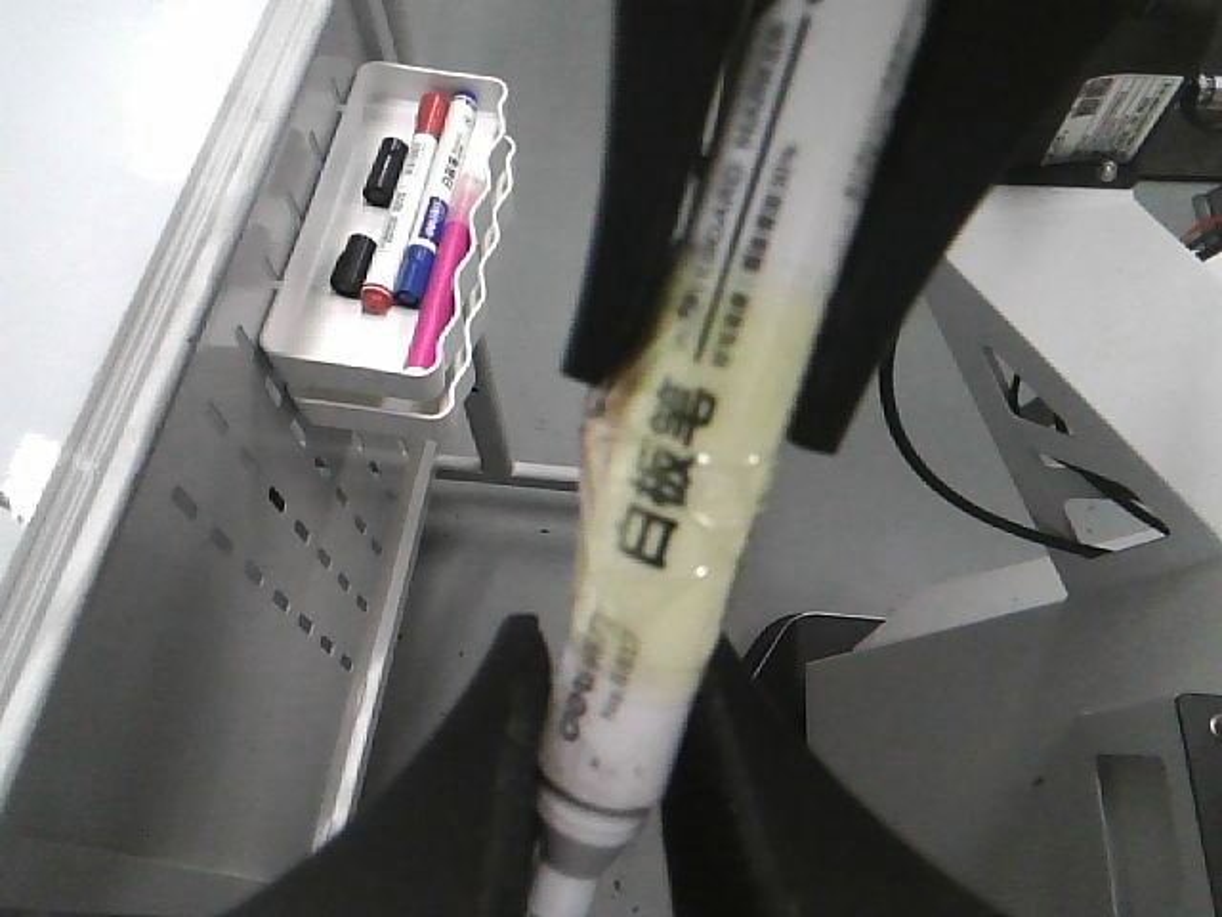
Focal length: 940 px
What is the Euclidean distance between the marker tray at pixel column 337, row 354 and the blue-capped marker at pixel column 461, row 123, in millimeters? Roughly 166 millimeters.
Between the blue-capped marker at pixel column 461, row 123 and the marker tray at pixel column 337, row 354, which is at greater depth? The blue-capped marker.
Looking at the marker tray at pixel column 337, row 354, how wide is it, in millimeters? Roughly 95 millimeters.
